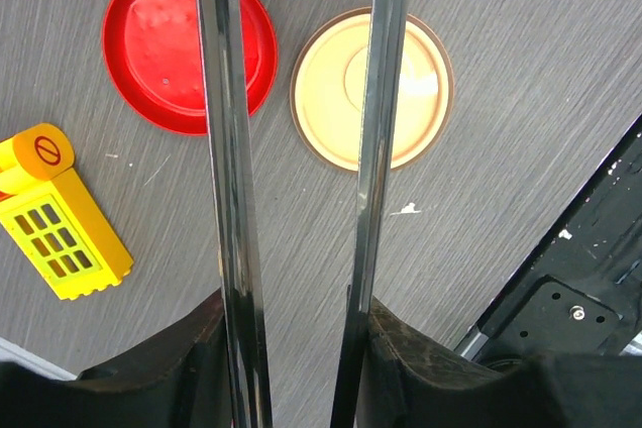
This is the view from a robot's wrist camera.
What's the sideways correction so the jaws line up with the yellow-and-red toy block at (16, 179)? No need to be exact.
Best guess: 20 cm left.
What's the depth of the yellow-and-red toy block in this frame? No need to be exact.
Somewhere near 32 cm.
